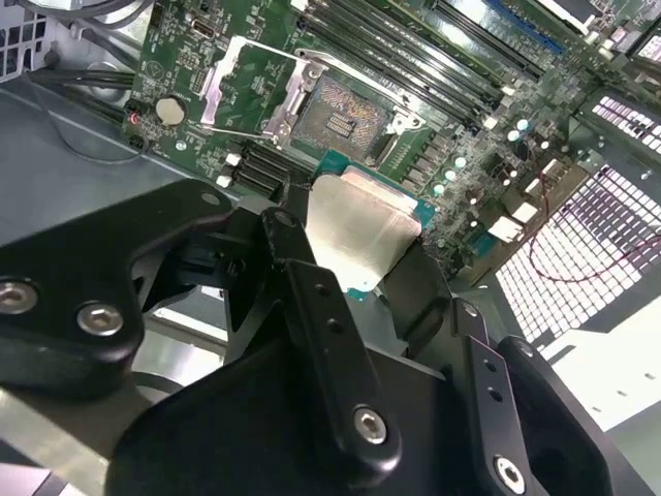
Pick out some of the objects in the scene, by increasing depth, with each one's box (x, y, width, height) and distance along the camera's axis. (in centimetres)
1. black memory slot: [372, 4, 134, 84]; 25.8 cm
2. black memory slot: [315, 4, 170, 110]; 25.8 cm
3. black memory slot: [434, 0, 110, 82]; 26.7 cm
4. black memory slot: [305, 13, 176, 114]; 26.7 cm
5. black memory slot: [330, 0, 172, 106]; 26.8 cm
6. black cable: [74, 19, 69, 32]; 27.9 cm
7. green motherboard: [124, 0, 537, 277]; 28.8 cm
8. black cable: [82, 29, 56, 39]; 29.0 cm
9. metal CPU socket: [292, 76, 97, 84]; 29.3 cm
10. black cable: [41, 84, 84, 42]; 31.5 cm

